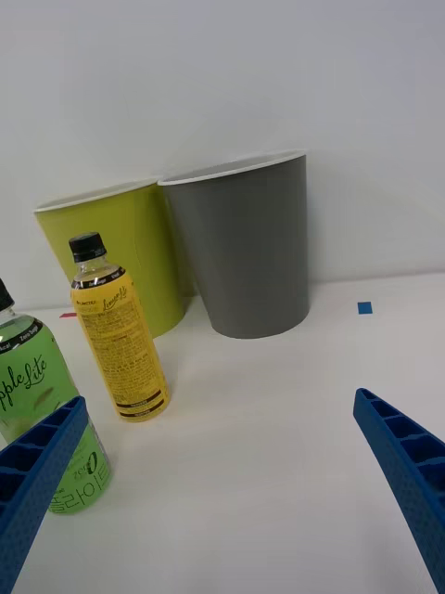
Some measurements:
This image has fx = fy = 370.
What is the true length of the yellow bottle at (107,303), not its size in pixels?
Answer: Around 8.1 in long.
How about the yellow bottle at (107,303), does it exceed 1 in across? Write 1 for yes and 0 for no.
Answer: 1
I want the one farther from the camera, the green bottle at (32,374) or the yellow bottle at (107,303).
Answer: Farther: the yellow bottle
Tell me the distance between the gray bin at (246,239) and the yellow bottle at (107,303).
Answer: Estimated: 7.4 in.
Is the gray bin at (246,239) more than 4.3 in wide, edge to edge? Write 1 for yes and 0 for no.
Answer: 1
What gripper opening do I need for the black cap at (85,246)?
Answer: I'd put it at 1.1 in.
